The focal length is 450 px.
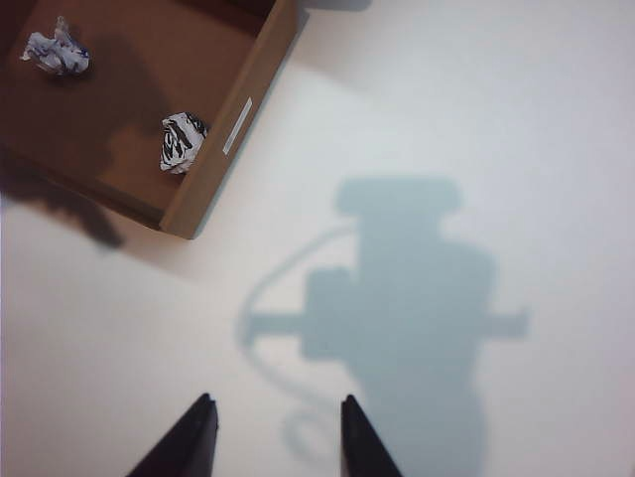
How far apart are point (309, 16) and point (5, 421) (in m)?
0.383

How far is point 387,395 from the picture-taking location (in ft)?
1.089

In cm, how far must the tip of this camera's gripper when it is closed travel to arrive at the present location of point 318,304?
24.3

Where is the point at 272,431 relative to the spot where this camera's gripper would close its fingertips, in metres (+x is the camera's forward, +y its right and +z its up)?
(0.234, -0.028, -0.104)

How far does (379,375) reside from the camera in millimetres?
333

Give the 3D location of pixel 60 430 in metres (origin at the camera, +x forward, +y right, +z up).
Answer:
(0.330, -0.192, -0.141)

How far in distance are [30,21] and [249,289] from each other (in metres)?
0.276

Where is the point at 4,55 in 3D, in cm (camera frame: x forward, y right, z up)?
(35.1, -24.9, 14.2)

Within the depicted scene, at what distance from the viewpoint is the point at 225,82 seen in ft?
1.152

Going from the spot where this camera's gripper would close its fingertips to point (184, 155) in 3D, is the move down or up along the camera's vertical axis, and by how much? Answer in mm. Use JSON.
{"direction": "up", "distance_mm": 95}

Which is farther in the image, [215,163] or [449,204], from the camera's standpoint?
[449,204]

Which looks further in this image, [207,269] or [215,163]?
[207,269]

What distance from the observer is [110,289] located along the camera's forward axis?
340 mm

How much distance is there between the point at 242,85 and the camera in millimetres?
295

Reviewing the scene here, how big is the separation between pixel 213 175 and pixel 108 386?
0.173 meters

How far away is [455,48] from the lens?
355 millimetres

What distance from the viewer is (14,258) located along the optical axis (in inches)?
13.49

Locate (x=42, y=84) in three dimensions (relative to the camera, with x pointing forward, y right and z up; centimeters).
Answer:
(35.2, -21.8, 11.8)

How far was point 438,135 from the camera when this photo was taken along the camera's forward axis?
0.350 meters

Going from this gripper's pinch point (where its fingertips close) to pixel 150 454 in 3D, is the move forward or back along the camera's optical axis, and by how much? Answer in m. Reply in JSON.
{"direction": "back", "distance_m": 0.018}

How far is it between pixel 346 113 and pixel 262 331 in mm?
179

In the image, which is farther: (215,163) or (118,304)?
(118,304)

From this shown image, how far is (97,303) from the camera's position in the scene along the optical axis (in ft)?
1.112

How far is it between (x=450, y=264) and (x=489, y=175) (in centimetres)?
7.5

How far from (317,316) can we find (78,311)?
0.178 m
